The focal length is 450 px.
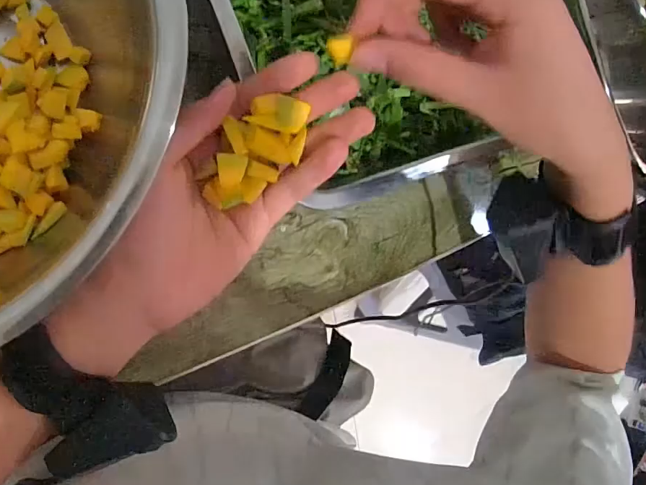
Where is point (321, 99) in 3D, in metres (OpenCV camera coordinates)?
(0.002, -0.073, 0.222)

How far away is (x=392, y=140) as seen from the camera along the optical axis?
1.073ft

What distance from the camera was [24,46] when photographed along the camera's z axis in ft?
0.695

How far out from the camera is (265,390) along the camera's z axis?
0.402m

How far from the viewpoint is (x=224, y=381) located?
0.388 meters

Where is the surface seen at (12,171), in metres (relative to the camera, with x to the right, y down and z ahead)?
(-0.160, -0.044, 0.193)

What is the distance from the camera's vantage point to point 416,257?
390 millimetres

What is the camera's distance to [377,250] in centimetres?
36.5

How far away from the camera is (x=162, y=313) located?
0.718 feet

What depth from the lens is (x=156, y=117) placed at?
6.58 inches

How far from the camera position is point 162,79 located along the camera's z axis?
0.166m
